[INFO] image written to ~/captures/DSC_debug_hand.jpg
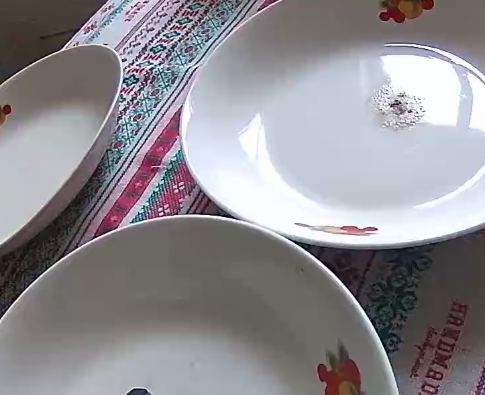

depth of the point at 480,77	22.5 centimeters.
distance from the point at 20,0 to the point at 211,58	168.4 centimeters.
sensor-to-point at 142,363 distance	17.6 centimeters.
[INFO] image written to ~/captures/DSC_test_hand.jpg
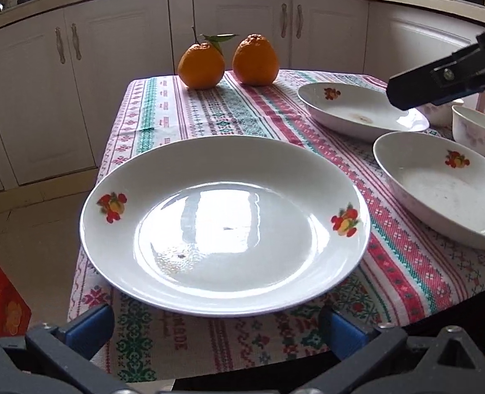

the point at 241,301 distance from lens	15.5 centimeters.
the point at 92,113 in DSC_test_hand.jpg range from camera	107.8 centimeters.
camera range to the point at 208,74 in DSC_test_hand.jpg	48.8 centimeters.
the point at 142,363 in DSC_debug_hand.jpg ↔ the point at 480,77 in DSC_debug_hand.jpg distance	20.3 centimeters.
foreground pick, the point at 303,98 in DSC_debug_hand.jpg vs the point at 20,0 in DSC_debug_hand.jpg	The point at 303,98 in DSC_debug_hand.jpg.
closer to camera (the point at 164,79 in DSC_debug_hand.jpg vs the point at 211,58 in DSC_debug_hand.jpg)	The point at 211,58 in DSC_debug_hand.jpg.
